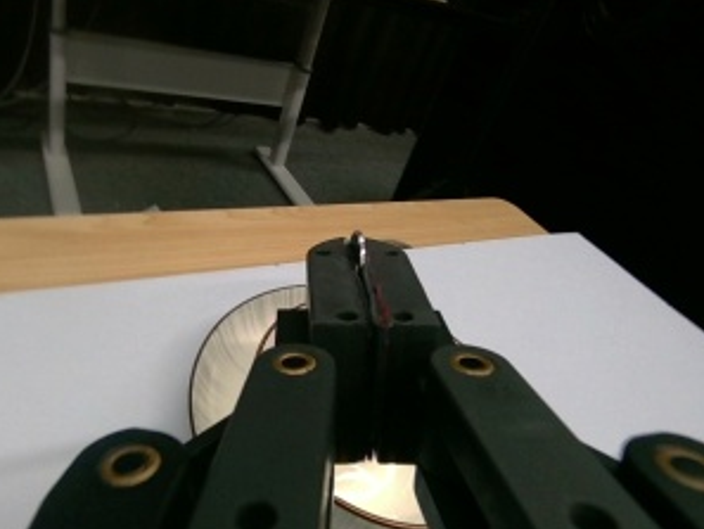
* **pixel (72, 1)/pixel (551, 328) farther from lens:** Pixel (72, 1).
* **depth of pixel (105, 383):** 253 millimeters.
* **pixel (105, 383) distance from pixel (81, 69):** 1415 millimeters.
* **pixel (385, 409) depth value:** 82 millimeters.
* **measured distance pixel (385, 409) to pixel (506, 240):** 480 millimeters.
* **pixel (551, 328) to pixel (72, 1) dist:** 1478 millimeters.
* **depth to pixel (81, 69):** 1362 millimeters.
